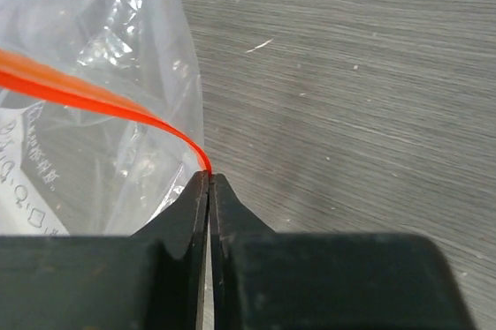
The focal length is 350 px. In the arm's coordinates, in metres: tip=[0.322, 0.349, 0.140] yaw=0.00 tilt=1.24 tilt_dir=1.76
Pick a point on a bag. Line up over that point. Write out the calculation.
Bag: at (78, 135)
Where the gripper would land: (292, 210)
Offset right in the image ≈ -0.220 m
Offset up in the image ≈ 0.089 m
Image right, in the arm's axes = (cos(yaw), sin(yaw)) = (cos(0.00), sin(0.00)) = (1.000, 0.000)
Image up, in the arm's axes = (-sin(yaw), cos(yaw)) = (0.000, 1.000)
Move = offset right × image right + offset up × image up = -0.220 × (1.000, 0.000) + 0.089 × (0.000, 1.000) = (-0.220, 0.089) m
New position = tip + move = (0.322, 0.349) + (-0.220, 0.089) = (0.102, 0.438) m
Distance to move = √((-0.220)² + 0.089²) = 0.237 m
Lined up already (within 0.02 m)? 0.237 ≥ 0.02, so no
